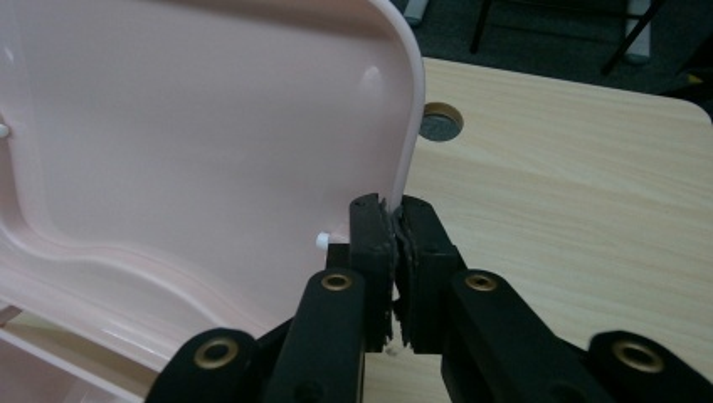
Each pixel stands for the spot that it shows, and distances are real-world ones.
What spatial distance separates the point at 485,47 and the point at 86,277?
4.328 feet

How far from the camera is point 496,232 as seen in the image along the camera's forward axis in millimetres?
304

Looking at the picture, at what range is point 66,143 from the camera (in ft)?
0.611

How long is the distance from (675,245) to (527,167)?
126mm

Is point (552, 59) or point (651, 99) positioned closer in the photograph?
point (651, 99)

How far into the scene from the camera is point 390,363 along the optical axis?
0.267m

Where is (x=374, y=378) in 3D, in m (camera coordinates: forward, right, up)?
(0.263, 0.014, -0.128)

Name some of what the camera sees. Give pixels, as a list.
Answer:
- lid [202,135]

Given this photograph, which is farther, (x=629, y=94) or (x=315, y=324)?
(x=629, y=94)

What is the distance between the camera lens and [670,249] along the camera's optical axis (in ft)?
0.943

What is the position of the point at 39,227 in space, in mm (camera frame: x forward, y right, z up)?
(192, -168, -13)

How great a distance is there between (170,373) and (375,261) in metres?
0.043

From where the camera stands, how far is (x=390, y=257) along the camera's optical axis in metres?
0.080

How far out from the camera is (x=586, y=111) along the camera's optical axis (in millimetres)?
349

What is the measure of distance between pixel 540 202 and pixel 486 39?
44.22 inches

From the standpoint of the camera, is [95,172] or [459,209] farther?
[459,209]

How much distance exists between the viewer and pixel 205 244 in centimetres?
17.9

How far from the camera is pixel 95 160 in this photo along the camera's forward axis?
7.28 inches
